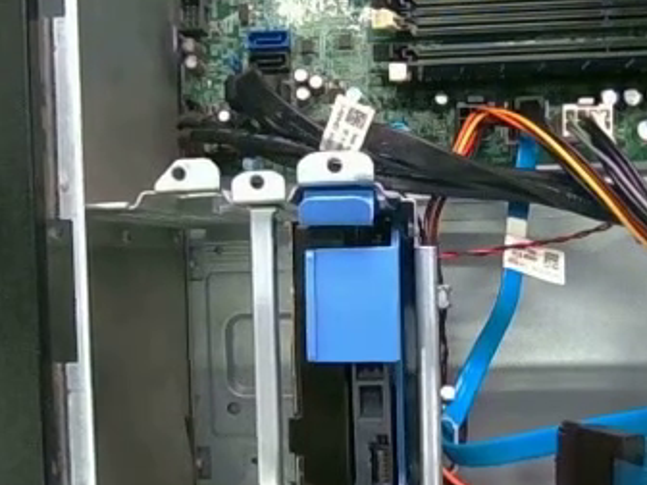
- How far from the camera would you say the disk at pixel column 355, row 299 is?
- approximately 6.8 inches
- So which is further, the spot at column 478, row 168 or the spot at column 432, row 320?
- the spot at column 478, row 168
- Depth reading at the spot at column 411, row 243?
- approximately 7.3 inches
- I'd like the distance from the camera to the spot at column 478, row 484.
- approximately 12.9 inches
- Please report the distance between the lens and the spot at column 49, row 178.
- approximately 6.7 inches
